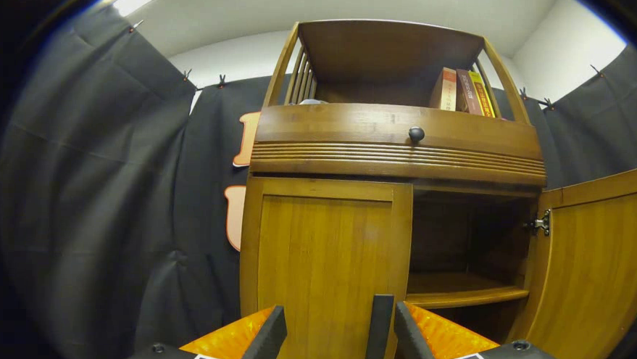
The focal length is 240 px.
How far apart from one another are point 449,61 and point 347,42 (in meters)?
0.376

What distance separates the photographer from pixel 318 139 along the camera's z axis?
400 millimetres

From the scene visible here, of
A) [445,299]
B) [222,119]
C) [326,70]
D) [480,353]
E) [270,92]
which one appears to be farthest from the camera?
[222,119]

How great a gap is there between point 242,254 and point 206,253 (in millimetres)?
711

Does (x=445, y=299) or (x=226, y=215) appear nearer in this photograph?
(x=445, y=299)

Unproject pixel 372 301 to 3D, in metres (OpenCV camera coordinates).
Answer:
(0.082, 0.216, 0.310)

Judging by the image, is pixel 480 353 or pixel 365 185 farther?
pixel 365 185

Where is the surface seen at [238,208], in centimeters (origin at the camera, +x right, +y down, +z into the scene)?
(-34.0, 13.2, 92.6)

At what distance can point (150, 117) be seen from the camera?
0.787m

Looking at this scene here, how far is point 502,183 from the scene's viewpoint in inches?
12.43

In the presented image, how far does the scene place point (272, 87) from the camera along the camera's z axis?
1.575ft

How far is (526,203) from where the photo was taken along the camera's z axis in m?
0.340

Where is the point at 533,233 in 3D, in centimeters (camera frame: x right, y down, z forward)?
(42.3, 10.7, 29.9)

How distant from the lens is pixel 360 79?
2.783ft

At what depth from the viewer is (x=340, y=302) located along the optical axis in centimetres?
31.8

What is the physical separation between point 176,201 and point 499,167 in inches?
44.03

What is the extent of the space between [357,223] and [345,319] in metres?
0.183

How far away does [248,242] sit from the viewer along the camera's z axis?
36.2 cm

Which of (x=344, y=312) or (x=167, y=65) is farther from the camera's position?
(x=167, y=65)

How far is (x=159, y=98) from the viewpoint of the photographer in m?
0.836

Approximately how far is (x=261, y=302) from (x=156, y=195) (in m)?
0.761

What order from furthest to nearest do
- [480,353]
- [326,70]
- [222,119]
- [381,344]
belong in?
[222,119]
[326,70]
[381,344]
[480,353]

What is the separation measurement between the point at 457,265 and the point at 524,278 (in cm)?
35.8
